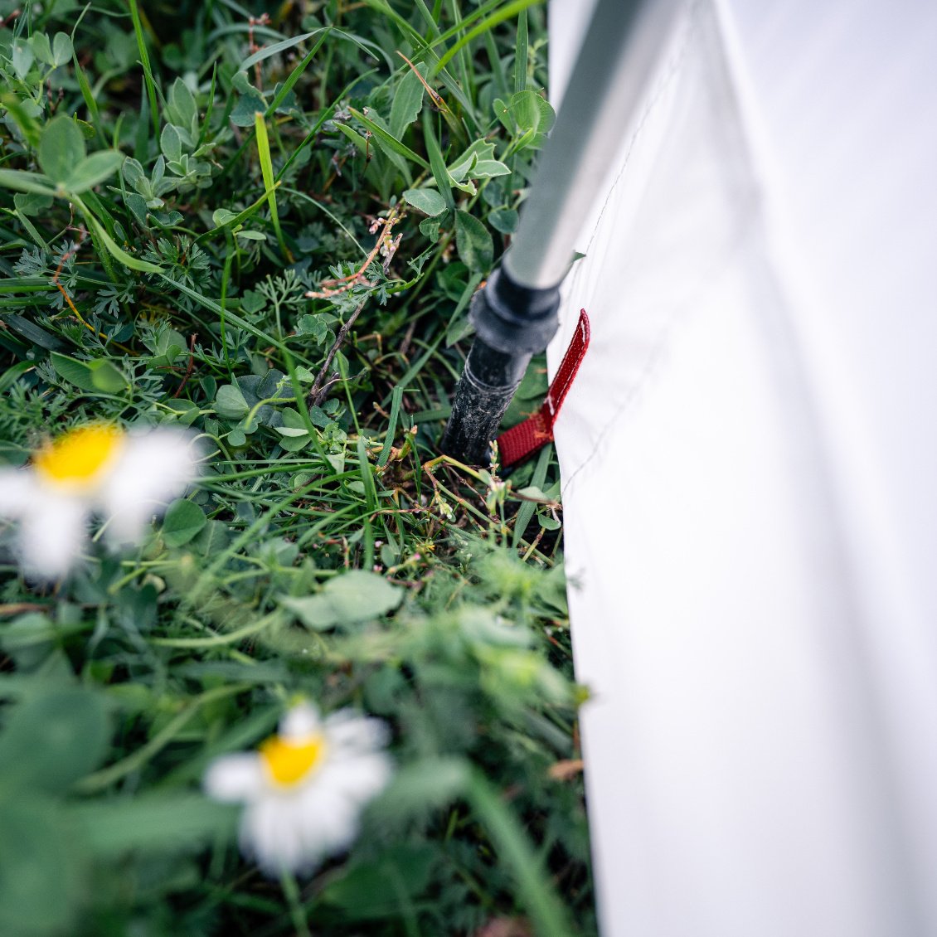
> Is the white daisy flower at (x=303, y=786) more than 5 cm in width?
no
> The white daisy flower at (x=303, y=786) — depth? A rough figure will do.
around 11 cm
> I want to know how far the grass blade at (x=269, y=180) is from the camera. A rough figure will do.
around 18 cm
